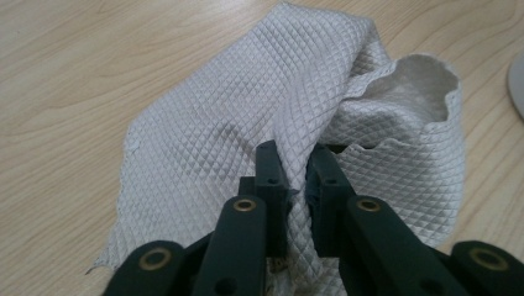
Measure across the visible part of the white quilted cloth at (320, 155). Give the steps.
Real size ~ 13.8 cm
Opposite edges: (132, 124), (463, 179)
Size in the image = sqrt((463 - 132)**2 + (179 - 124)**2) = 336 px
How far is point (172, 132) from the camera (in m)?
0.11
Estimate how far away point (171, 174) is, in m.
0.10
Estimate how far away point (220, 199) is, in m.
0.10
